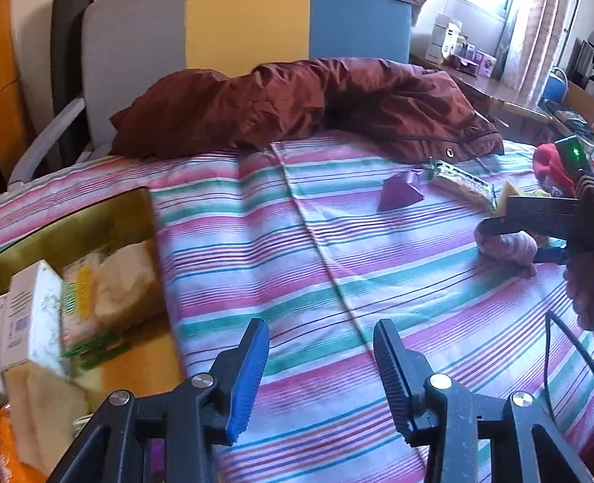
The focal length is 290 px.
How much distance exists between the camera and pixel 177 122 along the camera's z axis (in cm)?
32.0

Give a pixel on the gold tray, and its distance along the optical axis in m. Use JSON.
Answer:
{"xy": [91, 221], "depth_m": 0.235}

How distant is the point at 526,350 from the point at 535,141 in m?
1.48

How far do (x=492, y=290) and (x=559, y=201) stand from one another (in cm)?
12.3

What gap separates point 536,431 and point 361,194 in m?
0.31

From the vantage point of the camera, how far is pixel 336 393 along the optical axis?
18.0cm

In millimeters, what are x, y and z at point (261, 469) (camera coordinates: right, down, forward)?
(-26, 146, 143)

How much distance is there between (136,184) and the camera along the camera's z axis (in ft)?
1.07

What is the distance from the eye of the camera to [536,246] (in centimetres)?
23.9

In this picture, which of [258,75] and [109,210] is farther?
[258,75]

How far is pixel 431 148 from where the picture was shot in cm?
39.3

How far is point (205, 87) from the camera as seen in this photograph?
31.2 centimetres

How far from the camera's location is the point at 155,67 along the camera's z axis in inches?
27.25

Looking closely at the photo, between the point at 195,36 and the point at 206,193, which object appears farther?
the point at 195,36

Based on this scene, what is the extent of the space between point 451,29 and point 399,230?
1.16 meters

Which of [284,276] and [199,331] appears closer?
[199,331]

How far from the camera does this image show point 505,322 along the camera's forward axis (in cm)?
22.0

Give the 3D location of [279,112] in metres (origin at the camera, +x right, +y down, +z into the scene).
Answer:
(-0.024, -0.163, 0.339)
